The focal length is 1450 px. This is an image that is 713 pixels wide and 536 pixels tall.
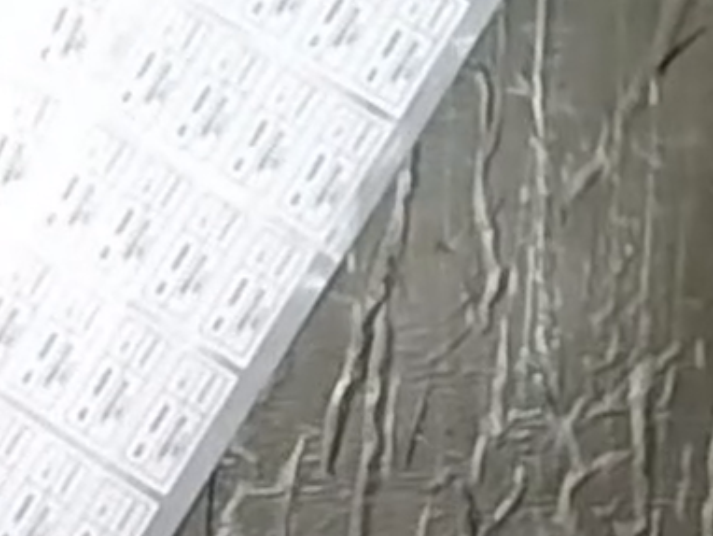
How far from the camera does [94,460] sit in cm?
42.0

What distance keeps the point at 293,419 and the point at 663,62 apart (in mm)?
147

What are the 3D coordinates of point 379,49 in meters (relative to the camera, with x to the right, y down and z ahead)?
(0.007, -0.064, 0.428)

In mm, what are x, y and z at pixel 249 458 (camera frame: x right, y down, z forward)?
(-31, 55, 417)

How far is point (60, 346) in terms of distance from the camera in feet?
1.40

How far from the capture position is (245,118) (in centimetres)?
43.1

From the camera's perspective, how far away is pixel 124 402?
0.42 metres

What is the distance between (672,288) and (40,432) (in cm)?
18.6

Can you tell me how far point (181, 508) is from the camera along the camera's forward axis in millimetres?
416

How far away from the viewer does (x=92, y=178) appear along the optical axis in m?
0.43

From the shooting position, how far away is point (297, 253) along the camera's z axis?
423 mm

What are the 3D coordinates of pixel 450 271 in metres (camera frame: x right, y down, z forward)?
(0.027, 0.001, 0.418)

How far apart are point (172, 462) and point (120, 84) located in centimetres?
11.3

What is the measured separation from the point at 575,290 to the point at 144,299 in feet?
0.41

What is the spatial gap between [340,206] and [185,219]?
46 millimetres

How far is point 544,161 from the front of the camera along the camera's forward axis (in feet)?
1.37

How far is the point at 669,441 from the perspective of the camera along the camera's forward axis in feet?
1.31

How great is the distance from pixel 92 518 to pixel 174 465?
1.11 inches
